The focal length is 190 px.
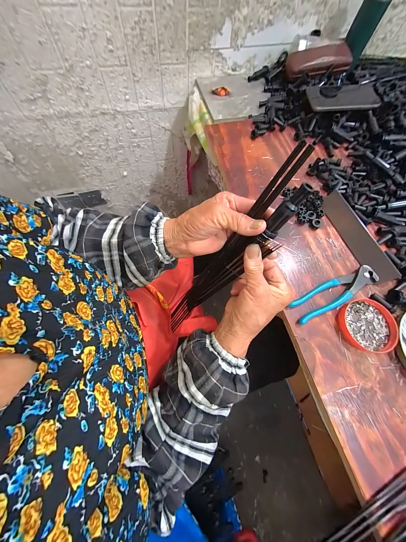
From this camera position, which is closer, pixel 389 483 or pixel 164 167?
pixel 389 483

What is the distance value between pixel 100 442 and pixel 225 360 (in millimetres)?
141

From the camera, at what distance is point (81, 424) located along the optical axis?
0.505 feet

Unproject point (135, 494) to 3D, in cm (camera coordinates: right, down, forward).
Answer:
(-6.5, 21.5, 18.7)

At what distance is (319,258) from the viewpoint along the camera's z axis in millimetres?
356

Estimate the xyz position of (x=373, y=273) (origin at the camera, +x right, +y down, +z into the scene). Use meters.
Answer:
(0.291, 0.004, 0.331)

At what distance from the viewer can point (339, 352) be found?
0.973ft

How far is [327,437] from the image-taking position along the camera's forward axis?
2.819ft

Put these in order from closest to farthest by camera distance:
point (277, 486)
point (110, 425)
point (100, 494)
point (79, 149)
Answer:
point (100, 494) < point (110, 425) < point (79, 149) < point (277, 486)

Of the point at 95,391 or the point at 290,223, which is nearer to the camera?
the point at 95,391

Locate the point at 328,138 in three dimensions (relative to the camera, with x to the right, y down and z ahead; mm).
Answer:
(295, -311, 457)

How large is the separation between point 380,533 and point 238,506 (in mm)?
896

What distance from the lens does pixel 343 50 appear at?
490 millimetres

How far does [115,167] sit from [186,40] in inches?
17.56

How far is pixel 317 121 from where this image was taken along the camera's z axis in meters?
0.481

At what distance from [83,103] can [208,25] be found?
394 mm

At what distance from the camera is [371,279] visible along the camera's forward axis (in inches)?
13.04

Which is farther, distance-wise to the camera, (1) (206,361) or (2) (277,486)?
(2) (277,486)

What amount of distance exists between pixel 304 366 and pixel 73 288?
12.97 inches

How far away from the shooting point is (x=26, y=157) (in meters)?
0.651

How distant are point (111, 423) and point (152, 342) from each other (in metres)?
0.171

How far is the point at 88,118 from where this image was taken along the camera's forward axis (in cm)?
60.1

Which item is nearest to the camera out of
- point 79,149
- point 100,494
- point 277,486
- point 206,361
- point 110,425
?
point 100,494
